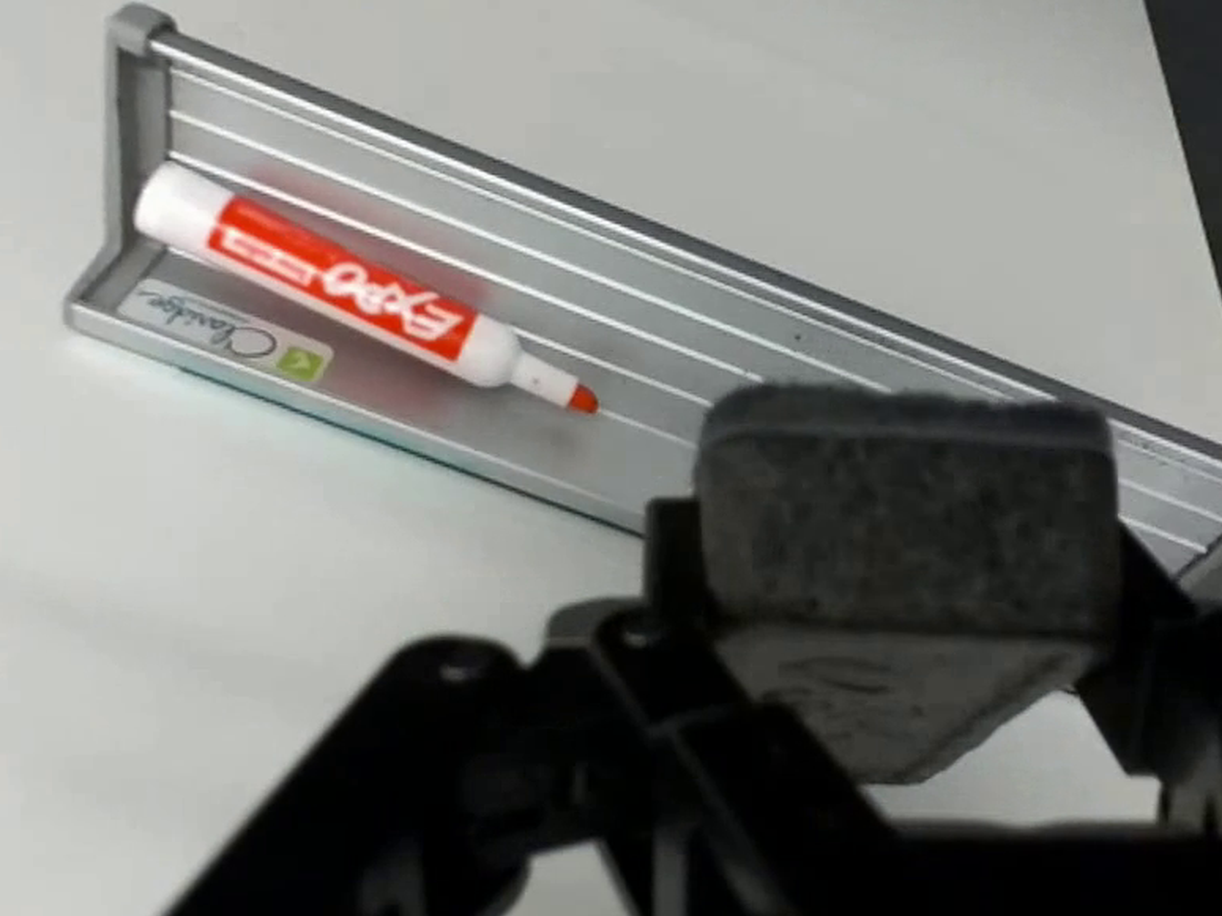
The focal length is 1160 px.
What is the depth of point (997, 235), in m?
0.493
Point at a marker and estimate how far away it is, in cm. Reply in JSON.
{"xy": [352, 279], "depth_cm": 28.2}
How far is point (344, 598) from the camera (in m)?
0.261
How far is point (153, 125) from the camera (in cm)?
26.4
